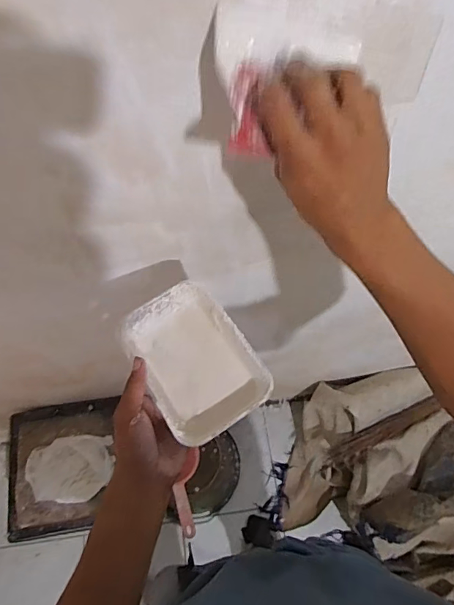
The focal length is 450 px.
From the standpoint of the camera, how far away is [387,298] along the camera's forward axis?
0.362m

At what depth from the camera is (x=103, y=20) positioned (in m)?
0.334

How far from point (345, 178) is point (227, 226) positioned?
25.2cm

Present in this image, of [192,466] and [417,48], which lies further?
[192,466]

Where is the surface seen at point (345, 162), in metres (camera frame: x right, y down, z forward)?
(0.086, -0.101, 0.328)

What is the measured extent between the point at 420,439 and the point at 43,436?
0.931 meters

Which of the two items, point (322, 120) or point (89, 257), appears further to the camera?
point (89, 257)

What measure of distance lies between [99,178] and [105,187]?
0.016m

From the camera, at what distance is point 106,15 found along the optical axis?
1.085 feet

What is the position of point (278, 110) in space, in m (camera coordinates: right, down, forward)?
(0.036, -0.134, 0.315)

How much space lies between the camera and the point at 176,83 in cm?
39.1

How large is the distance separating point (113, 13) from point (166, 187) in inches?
7.60

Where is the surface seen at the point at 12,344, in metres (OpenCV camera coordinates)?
(-0.363, 0.071, 0.766)

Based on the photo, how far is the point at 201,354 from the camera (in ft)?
1.751

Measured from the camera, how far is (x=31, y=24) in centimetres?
33.3

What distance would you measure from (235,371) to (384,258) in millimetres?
235

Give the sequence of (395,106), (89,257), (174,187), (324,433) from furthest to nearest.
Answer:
(324,433), (89,257), (174,187), (395,106)

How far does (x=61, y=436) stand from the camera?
105.0 centimetres

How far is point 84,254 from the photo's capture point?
23.21 inches

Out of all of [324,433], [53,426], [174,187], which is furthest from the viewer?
[324,433]

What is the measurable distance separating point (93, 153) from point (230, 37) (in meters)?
0.175

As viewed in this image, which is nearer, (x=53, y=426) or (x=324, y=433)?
(x=53, y=426)

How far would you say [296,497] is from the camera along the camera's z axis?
1.350m
